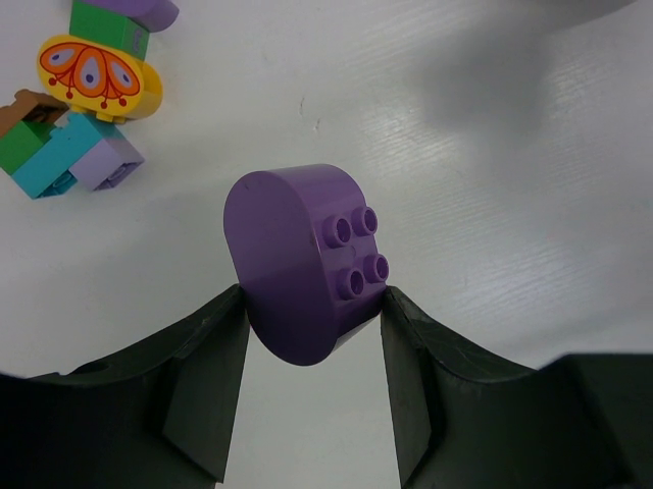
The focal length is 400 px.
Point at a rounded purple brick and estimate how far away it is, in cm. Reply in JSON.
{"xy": [300, 224], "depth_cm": 11.7}
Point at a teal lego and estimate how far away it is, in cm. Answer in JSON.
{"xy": [44, 177], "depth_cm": 25.2}
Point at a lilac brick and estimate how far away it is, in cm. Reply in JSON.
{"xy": [112, 158], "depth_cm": 25.0}
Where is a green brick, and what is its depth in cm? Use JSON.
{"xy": [26, 138], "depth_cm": 24.6}
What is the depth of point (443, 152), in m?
0.284
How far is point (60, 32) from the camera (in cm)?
26.0
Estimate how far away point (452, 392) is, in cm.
6.1
